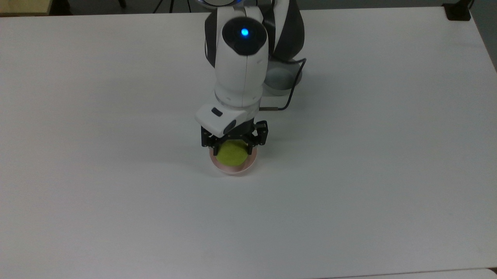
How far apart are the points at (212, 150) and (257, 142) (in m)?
0.104
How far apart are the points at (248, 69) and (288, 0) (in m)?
0.176
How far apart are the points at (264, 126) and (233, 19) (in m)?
0.266
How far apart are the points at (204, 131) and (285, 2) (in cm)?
29.4
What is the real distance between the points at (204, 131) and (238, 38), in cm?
25.3
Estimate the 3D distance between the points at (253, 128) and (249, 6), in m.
0.245
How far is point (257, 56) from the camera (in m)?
0.520
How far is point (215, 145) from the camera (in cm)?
76.2
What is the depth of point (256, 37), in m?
0.518
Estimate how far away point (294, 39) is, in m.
0.603
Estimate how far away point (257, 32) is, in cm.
52.2
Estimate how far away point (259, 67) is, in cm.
53.6
